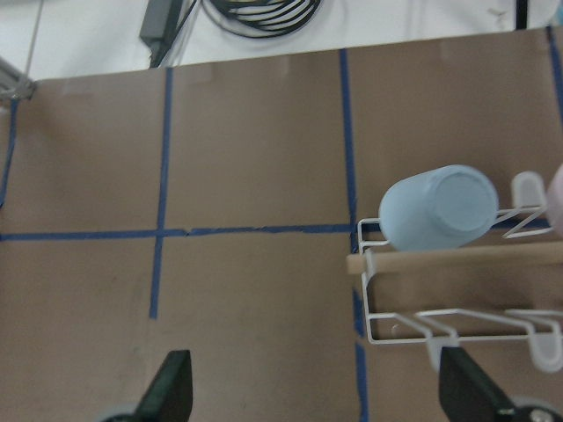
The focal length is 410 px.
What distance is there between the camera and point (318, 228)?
1.557ft

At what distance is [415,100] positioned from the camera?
490 millimetres

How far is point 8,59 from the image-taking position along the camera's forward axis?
0.727 m

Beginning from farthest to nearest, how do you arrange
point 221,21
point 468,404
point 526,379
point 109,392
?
point 221,21 > point 109,392 > point 526,379 > point 468,404

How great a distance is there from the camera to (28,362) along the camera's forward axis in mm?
499

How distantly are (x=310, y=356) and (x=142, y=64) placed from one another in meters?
0.527

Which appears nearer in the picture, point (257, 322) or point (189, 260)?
point (257, 322)

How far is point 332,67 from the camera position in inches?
20.50

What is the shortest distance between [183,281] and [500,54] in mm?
465

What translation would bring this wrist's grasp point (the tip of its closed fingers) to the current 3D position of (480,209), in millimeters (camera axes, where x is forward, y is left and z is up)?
(143, -134, 59)

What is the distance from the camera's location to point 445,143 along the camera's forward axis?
0.471 m

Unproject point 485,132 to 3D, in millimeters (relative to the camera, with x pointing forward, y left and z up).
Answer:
(466, -230, 90)

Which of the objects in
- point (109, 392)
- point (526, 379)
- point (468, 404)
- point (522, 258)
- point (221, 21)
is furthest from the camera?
point (221, 21)

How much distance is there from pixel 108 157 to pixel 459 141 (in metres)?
0.444

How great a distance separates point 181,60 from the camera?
2.164 ft

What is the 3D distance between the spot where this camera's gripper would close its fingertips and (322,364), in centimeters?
29.9

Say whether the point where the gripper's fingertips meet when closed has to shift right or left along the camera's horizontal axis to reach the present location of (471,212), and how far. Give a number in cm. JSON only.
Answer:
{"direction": "right", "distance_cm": 12.7}

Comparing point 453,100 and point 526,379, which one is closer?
point 526,379

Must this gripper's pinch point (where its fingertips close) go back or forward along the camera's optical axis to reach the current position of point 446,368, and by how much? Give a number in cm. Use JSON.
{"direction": "back", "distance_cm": 2.0}

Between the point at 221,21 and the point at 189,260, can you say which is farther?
the point at 221,21

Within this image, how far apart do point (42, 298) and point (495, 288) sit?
53.3 cm

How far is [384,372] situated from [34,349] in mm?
419

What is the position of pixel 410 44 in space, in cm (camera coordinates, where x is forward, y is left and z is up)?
(50.8, -15.8, 20.7)

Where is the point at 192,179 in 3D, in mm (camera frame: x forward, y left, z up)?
(519, 116, 40)

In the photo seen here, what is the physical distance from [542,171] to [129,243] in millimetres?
487

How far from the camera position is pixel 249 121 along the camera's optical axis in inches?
20.63

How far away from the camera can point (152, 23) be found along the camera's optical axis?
65.0 centimetres
